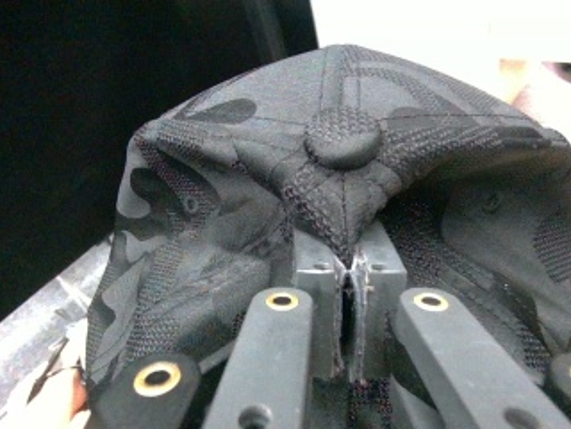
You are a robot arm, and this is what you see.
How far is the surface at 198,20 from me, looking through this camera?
~1.49 metres
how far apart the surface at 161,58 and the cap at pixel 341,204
~1.57 metres
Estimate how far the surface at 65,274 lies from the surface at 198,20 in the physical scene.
~1.14 metres
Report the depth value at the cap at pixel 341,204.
~0.09 metres
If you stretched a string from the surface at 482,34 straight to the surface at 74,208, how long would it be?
~1.57 metres
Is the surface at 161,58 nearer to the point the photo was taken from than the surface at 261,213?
no
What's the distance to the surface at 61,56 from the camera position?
~1.23 metres
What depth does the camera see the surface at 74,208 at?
~1.45 metres
